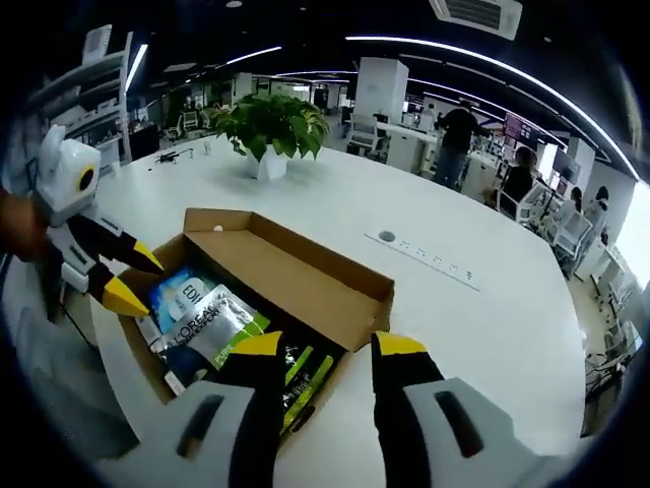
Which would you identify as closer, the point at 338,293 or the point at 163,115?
the point at 338,293

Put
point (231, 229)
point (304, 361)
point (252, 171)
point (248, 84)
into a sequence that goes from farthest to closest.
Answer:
point (248, 84)
point (252, 171)
point (231, 229)
point (304, 361)

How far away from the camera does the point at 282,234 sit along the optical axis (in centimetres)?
38.1

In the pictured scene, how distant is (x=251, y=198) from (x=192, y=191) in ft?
0.772

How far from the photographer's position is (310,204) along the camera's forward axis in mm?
570

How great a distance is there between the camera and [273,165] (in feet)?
2.207

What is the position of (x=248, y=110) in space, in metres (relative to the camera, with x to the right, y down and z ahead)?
(-0.218, -0.366, 0.495)

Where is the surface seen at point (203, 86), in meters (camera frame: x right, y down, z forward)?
(-3.658, -4.599, 4.394)

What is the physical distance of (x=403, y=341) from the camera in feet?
0.296

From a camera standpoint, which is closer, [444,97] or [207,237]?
[207,237]

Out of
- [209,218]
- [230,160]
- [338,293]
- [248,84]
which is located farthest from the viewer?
[248,84]

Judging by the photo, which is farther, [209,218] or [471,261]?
[471,261]

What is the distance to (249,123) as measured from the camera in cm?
52.7

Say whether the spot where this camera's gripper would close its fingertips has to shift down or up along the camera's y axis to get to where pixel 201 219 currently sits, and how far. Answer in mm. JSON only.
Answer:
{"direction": "up", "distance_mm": 91}

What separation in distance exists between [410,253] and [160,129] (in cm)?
681.5

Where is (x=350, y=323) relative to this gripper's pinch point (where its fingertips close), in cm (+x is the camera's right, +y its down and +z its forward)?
(1.6, 3.7, 9.5)

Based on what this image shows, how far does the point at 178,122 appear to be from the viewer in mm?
4090

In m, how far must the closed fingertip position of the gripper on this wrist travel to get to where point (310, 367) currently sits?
0.080

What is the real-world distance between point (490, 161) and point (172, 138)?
6.890 metres

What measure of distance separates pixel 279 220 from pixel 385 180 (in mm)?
489

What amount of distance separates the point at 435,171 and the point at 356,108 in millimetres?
3543

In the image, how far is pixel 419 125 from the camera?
4.445 metres

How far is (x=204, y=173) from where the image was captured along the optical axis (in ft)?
2.410

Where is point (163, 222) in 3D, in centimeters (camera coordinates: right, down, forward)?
(-43.5, -4.9, 45.1)

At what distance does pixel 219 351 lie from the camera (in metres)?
0.172

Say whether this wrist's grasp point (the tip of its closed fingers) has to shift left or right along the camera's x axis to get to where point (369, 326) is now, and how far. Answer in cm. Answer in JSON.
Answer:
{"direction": "right", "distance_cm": 3.8}

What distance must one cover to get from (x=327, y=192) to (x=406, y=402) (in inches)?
24.64
